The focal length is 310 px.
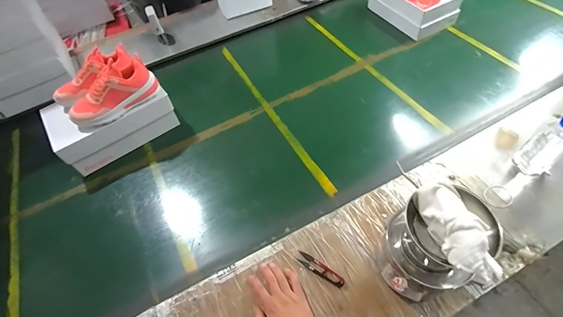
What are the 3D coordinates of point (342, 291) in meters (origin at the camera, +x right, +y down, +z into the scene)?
(0.113, 0.245, 0.568)

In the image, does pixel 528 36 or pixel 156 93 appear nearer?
pixel 156 93

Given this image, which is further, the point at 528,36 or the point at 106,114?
the point at 528,36

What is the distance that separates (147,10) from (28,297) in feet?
2.852

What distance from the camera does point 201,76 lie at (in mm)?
1089

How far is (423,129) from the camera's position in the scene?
812 mm

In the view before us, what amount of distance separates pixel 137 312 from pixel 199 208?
238 mm

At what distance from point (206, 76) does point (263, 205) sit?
59.4 centimetres

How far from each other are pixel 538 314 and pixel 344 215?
107.7 cm

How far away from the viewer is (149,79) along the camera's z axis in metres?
0.784

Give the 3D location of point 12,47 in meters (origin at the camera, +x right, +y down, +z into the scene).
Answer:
(-0.724, -0.299, 0.829)

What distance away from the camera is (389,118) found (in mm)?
851

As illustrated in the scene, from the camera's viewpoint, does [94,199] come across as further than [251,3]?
No

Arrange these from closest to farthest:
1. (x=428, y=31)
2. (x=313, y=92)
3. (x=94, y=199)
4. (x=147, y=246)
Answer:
(x=147, y=246) → (x=94, y=199) → (x=313, y=92) → (x=428, y=31)

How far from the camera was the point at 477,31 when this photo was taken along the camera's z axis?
1.090 m

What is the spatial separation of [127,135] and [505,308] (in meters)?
1.479

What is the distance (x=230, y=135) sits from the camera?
839mm

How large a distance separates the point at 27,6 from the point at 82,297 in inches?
29.16

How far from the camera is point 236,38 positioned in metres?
1.147

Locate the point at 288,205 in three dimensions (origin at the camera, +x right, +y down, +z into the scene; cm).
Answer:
(1.6, 10.8, 71.1)

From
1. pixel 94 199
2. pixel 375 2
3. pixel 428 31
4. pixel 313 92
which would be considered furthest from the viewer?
pixel 375 2

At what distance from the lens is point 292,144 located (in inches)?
32.31

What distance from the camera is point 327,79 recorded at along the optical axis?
959 millimetres
